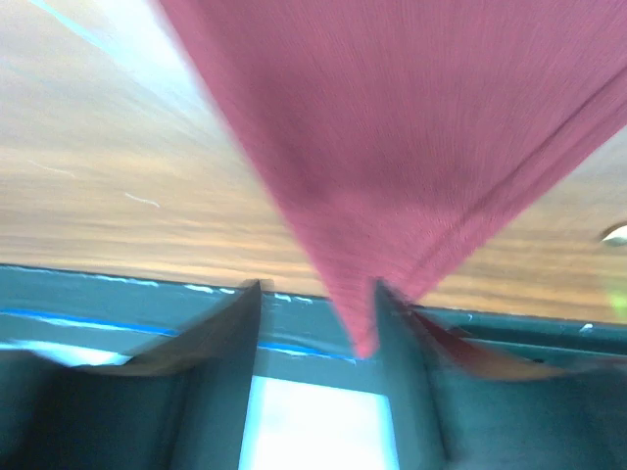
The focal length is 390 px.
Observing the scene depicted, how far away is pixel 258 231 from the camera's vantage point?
0.210m

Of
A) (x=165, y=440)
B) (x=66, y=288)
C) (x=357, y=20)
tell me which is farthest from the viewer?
(x=66, y=288)

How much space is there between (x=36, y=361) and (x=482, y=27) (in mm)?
139

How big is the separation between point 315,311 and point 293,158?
0.115 meters

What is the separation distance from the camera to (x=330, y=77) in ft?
0.462

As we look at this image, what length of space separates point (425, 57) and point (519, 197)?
71 millimetres

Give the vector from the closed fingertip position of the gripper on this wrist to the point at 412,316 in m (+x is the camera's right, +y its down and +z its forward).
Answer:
(0.026, 0.002, -0.046)

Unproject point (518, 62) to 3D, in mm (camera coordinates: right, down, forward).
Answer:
(65, -59, 125)

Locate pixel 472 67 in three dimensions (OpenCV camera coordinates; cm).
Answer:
(5.1, -5.9, 12.9)

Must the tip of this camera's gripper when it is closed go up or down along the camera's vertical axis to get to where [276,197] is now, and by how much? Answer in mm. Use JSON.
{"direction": "up", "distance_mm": 39}

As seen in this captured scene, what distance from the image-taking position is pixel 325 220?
0.186 metres

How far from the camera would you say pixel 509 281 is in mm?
199

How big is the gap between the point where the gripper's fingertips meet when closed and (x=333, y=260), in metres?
0.056

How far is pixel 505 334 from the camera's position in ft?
0.746

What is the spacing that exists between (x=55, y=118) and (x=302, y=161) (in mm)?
122

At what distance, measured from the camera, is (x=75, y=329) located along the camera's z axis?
13.20 inches

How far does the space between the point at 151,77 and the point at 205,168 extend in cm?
4.5

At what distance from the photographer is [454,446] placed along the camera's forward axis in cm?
6.6

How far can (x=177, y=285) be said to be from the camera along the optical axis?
10.33 inches

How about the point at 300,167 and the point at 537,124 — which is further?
the point at 300,167

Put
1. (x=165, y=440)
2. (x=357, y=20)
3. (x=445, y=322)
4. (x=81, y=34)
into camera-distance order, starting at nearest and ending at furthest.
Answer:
(x=165, y=440) < (x=357, y=20) < (x=81, y=34) < (x=445, y=322)

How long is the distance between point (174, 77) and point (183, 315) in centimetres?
18.3

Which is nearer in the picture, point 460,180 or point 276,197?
point 460,180

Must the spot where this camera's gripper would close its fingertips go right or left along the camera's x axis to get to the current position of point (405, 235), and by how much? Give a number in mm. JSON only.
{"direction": "right", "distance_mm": 42}

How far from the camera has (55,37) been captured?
153 mm

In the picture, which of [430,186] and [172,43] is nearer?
[172,43]

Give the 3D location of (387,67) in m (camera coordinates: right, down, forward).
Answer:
(0.023, -0.061, 0.135)
